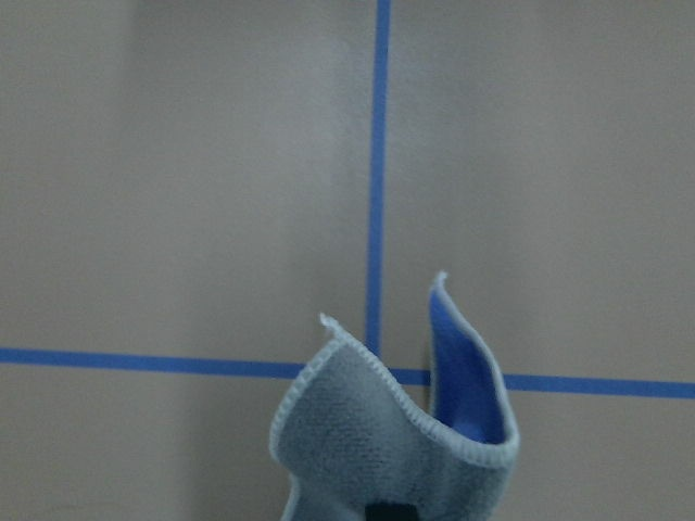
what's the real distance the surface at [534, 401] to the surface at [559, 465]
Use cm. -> It comes to 4.1cm.
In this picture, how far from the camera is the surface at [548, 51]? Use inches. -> Looks like 14.4in.
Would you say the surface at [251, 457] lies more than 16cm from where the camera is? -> Yes
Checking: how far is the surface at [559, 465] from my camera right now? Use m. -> It's roughly 0.314m from the lens.
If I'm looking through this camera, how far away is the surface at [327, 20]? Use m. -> The depth is 0.377m.
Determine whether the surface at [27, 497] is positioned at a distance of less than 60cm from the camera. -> Yes
